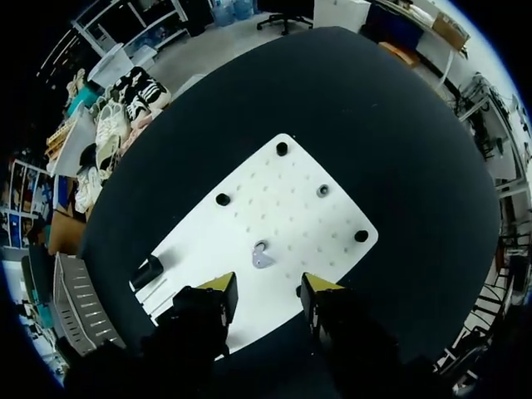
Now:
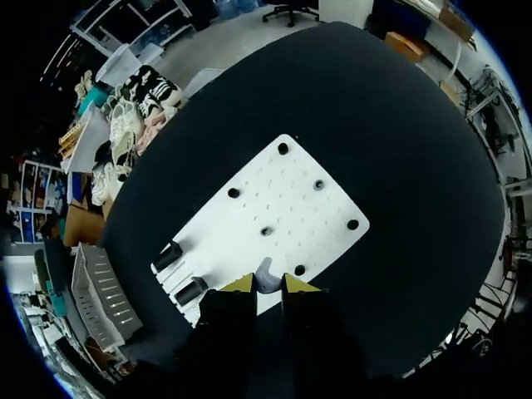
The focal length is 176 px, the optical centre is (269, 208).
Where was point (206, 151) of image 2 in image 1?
[192, 152]
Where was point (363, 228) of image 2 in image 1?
[372, 239]
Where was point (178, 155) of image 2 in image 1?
[161, 156]
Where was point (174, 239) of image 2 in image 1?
[154, 253]
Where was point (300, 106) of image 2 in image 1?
[299, 105]
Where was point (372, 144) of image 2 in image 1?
[377, 147]
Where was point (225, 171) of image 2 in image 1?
[214, 175]
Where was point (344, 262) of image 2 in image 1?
[351, 278]
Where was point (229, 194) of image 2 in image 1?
[218, 201]
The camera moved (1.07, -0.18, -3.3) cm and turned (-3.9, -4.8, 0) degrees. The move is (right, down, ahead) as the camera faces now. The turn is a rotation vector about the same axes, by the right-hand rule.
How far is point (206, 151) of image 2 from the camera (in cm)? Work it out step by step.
Match in image 1: (192, 152)
Lens distortion: too large to triangulate
Depth by eye ≈ 23.5 cm
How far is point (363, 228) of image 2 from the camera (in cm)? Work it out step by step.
Match in image 1: (372, 239)
Lens distortion: too large to triangulate
Depth by eye ≈ 18.5 cm
